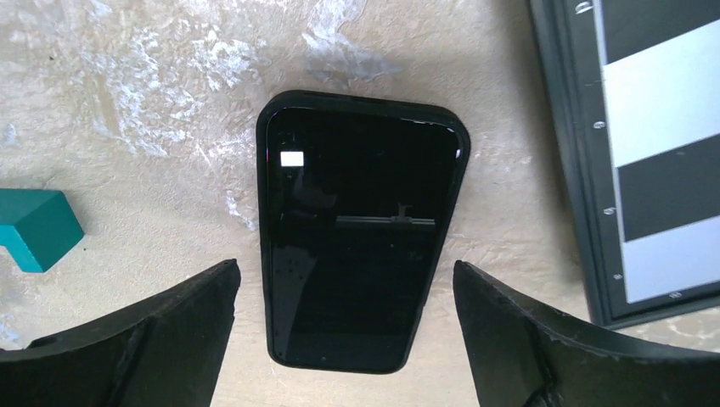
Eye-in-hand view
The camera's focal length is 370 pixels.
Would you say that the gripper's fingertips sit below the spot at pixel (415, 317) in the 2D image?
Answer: no
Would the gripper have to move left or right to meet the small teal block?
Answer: left
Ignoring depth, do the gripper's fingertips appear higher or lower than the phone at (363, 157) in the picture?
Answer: lower
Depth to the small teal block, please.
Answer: 15cm
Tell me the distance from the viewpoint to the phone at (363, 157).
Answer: 13cm
